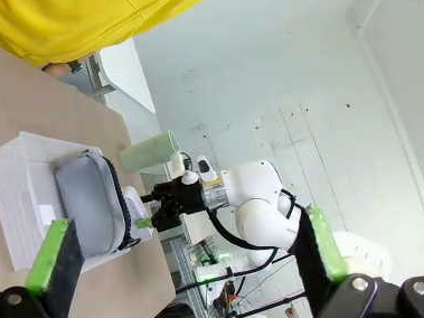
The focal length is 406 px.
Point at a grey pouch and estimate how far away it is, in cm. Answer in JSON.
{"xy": [86, 201], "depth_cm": 70.9}
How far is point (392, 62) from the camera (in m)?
2.668
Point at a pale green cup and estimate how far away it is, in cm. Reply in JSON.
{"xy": [150, 152], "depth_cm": 111.5}
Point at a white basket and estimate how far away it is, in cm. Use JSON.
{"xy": [18, 195], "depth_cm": 52.5}
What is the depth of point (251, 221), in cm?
85.0
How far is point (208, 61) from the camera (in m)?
3.209
